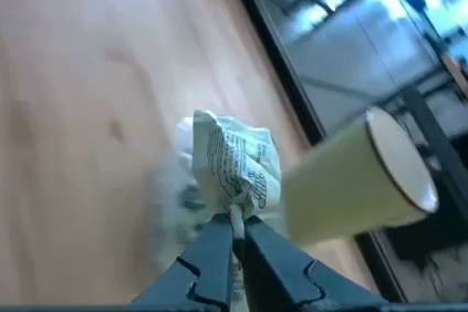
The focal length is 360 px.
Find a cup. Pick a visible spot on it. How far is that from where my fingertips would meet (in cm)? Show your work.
Where the fingertips would meet: pixel (243, 234), depth ≈ 10.9 cm
Cup: pixel (360, 189), depth ≈ 27.9 cm
Ahead = object depth − fingertip depth = 27.9 − 10.9 = 17.0 cm
Right of the fingertips ≈ 10.7 cm
Down from the fingertips ≈ -0.5 cm
Distance = √(ahead² + right² + down²) = √(17.0² + 10.7² + (-0.5)²) = 20.1 cm
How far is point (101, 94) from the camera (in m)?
0.275
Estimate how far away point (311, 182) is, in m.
0.313
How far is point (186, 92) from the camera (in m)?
0.344
